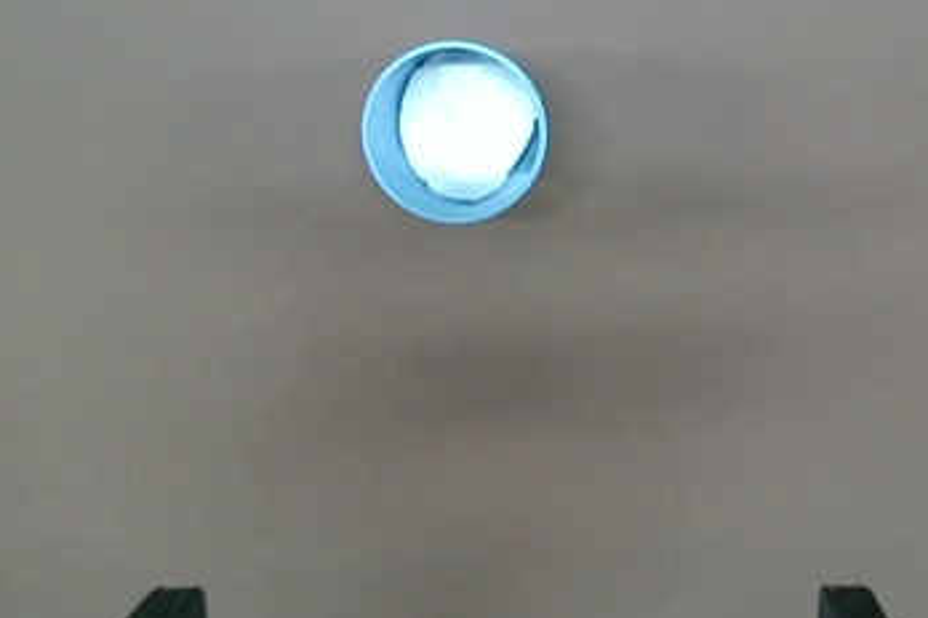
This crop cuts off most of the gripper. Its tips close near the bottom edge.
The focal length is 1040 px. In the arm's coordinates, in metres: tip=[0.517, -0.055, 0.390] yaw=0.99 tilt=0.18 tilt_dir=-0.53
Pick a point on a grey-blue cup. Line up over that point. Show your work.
Grey-blue cup: at (433, 206)
Going straight down, the gripper lands at: (553, 138)
Gap right in the image ~ -0.060 m
Gap up in the image ~ -0.024 m
Image right, in the arm's axes = (cos(yaw), sin(yaw)) = (cos(0.99), sin(0.99)) = (0.549, 0.836)
Image up, in the arm's axes = (-sin(yaw), cos(yaw)) = (-0.836, 0.549)
Move = gap right * image right + gap up * image up = -0.060 * (0.549, 0.836) + (-0.024) * (-0.836, 0.549) = (-0.013, -0.063) m
Target = tip + move = (0.517, -0.055) + (-0.013, -0.063) = (0.504, -0.118) m
Length of the move = sqrt((-0.013)**2 + (-0.063)**2) = 0.064 m
Lined up before moving (within 0.02 m)? 0.064 >= 0.02, so no
